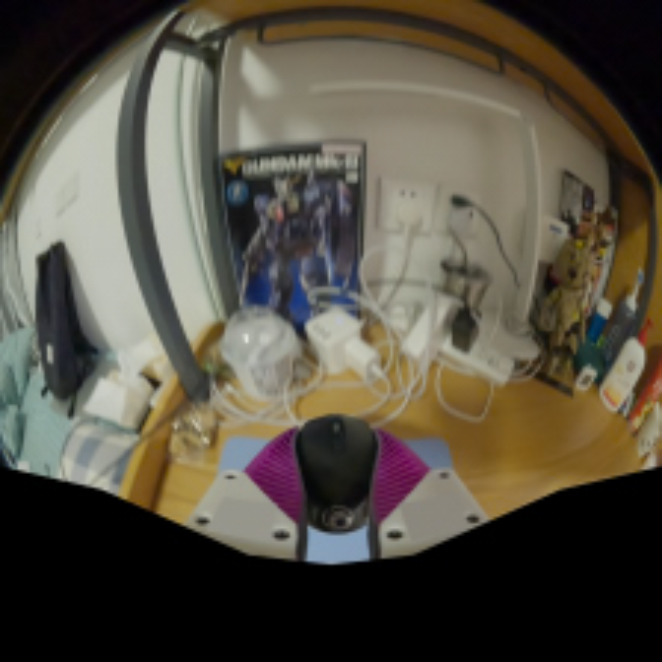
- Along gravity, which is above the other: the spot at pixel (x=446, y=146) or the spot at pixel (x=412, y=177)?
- the spot at pixel (x=446, y=146)
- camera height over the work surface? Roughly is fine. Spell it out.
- two hundred seventy-eight millimetres
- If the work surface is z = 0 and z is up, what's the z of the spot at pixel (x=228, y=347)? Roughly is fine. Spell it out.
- eighty-five millimetres
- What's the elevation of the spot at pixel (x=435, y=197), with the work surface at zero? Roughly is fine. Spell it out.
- two hundred twenty-five millimetres
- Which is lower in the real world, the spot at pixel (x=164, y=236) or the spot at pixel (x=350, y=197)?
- the spot at pixel (x=164, y=236)
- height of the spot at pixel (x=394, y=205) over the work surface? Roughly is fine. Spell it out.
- two hundred six millimetres
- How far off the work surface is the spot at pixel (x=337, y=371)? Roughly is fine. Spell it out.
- zero millimetres
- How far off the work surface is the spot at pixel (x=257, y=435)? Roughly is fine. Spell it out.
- zero millimetres
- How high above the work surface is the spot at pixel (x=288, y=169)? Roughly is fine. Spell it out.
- two hundred sixty-nine millimetres
